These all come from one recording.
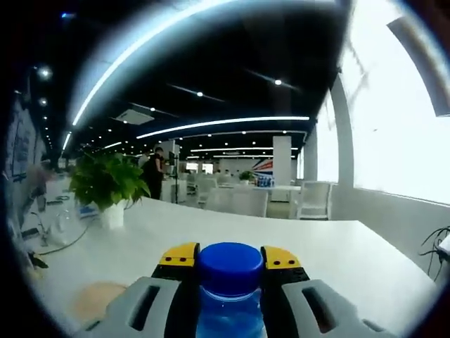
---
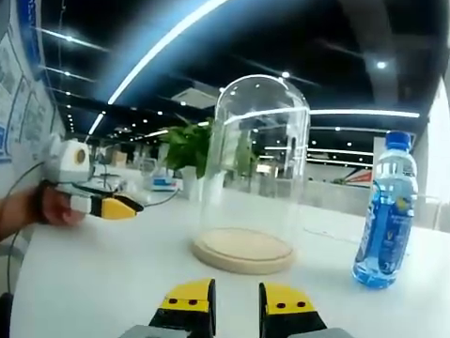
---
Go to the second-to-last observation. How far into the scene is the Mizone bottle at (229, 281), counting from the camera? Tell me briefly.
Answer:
It's 0.06 metres away.
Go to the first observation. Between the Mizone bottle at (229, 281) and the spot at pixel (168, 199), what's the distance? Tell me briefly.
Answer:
Roughly 4.09 metres.
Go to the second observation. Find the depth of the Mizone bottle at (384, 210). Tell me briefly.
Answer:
Looks like 0.18 metres.
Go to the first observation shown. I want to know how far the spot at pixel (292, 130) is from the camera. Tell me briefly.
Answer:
Close to 4.41 metres.
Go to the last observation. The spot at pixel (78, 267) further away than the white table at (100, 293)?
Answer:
yes
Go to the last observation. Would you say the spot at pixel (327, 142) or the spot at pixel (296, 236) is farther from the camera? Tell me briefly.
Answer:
The spot at pixel (327, 142) is further.
